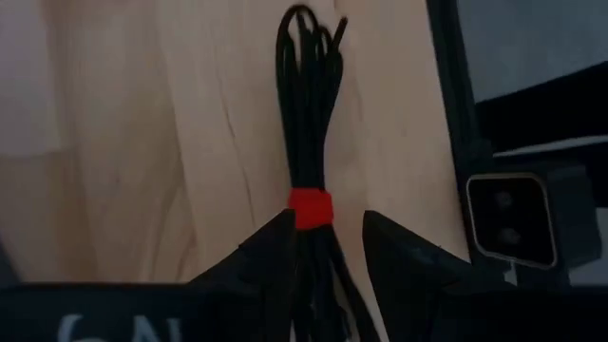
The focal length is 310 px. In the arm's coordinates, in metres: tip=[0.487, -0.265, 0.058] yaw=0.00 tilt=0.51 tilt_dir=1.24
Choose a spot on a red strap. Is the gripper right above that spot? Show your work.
Red strap: at (309, 209)
Where the gripper would land: (314, 224)
Gap right in the picture: about -0.003 m
Gap up in the picture: about 0.007 m
Picture right, in the arm's axes = (cos(yaw), sin(yaw)) = (cos(0.00), sin(0.00)) = (1.000, 0.000)
Picture up, in the arm's axes = (-sin(yaw), cos(yaw)) = (0.000, 1.000)
Move = gap right * picture right + gap up * picture up = -0.003 * (1.000, 0.000) + 0.007 * (0.000, 1.000) = (-0.003, 0.007) m
Goal = tip + move = (0.487, -0.265) + (-0.003, 0.007) = (0.484, -0.258) m
Length of the move = sqrt((-0.003)^2 + 0.007^2) = 0.008 m
Lined up (within 0.02 m)? 0.008 < 0.02, so yes
